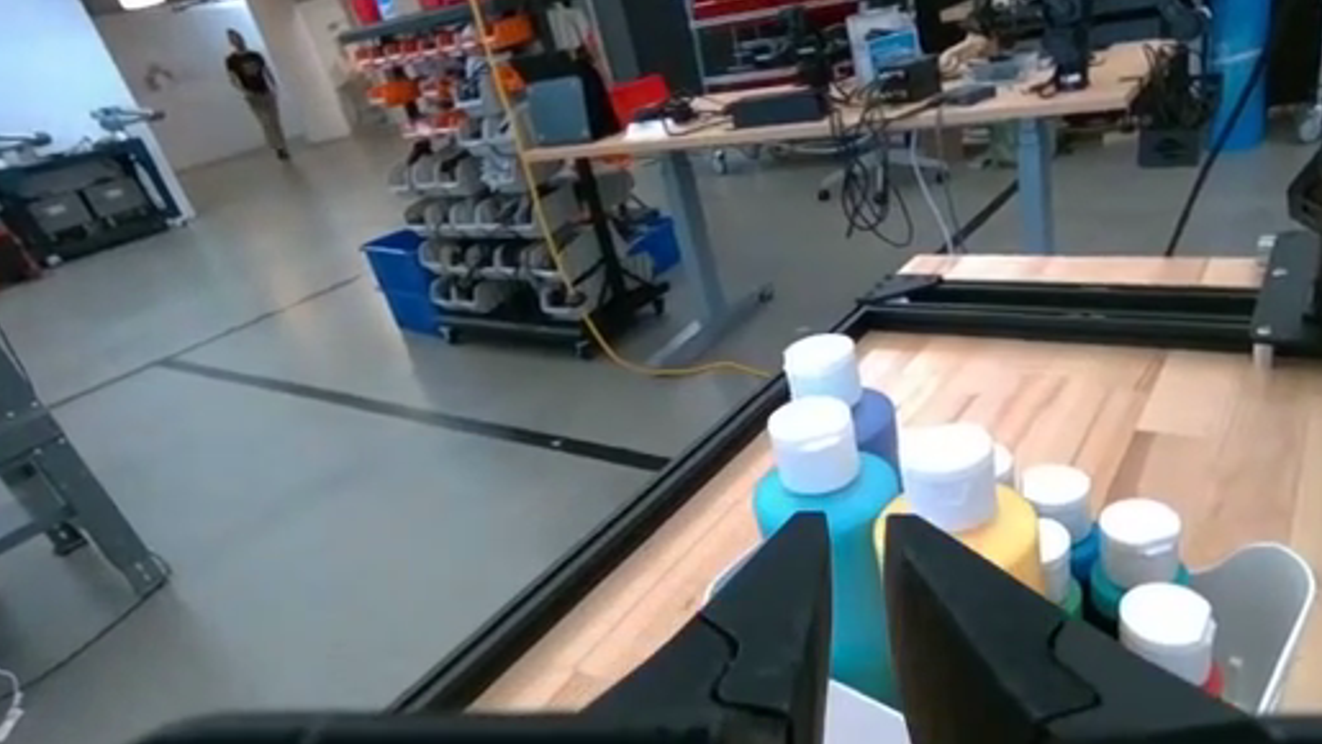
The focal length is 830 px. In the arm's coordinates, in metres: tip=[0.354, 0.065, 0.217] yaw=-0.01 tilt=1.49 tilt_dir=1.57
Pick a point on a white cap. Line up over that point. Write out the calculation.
White cap: at (809, 429)
Where the gripper would land: below the picture
Gap right in the picture ≈ -0.010 m
Gap up in the picture ≈ 0.148 m
Picture right, in the arm's axes = (cos(yaw), sin(yaw)) = (cos(-0.01), sin(-0.01)) = (1.000, -0.010)
Picture up, in the arm's axes = (-sin(yaw), cos(yaw)) = (0.010, 1.000)
Move = gap right × picture right + gap up × picture up = -0.010 × (1.000, -0.010) + 0.148 × (0.010, 1.000) = (-0.009, 0.148) m
New position = tip + move = (0.354, 0.065) + (-0.009, 0.148) = (0.345, 0.213) m
Length of the move = √((-0.009)² + 0.148²) = 0.148 m
Already lined up (within 0.02 m)? 0.148 ≥ 0.02, so no
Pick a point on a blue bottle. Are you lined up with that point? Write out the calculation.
Blue bottle: at (832, 481)
Where the gripper would land: below the picture
Gap right in the picture ≈ -0.005 m
Gap up in the picture ≈ 0.143 m
Picture right, in the arm's axes = (cos(yaw), sin(yaw)) = (cos(-0.01), sin(-0.01)) = (1.000, -0.010)
Picture up, in the arm's axes = (-sin(yaw), cos(yaw)) = (0.010, 1.000)
Move = gap right × picture right + gap up × picture up = -0.005 × (1.000, -0.010) + 0.143 × (0.010, 1.000) = (-0.004, 0.143) m
New position = tip + move = (0.354, 0.065) + (-0.004, 0.143) = (0.350, 0.208) m
Length of the move = √((-0.004)² + 0.143²) = 0.143 m
Lined up (within 0.02 m)? 0.143 ≥ 0.02, so no
